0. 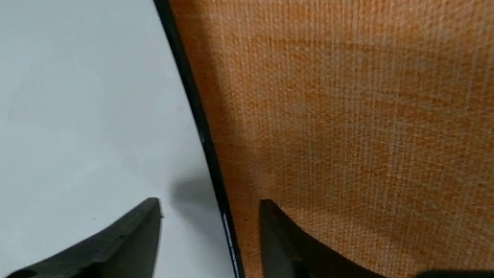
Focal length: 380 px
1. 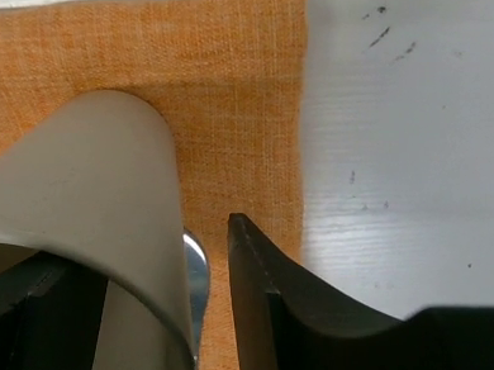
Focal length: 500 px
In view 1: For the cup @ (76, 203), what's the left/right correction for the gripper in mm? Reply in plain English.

Close to 21mm left.

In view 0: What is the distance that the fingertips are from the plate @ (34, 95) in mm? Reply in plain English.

89mm in a straight line.

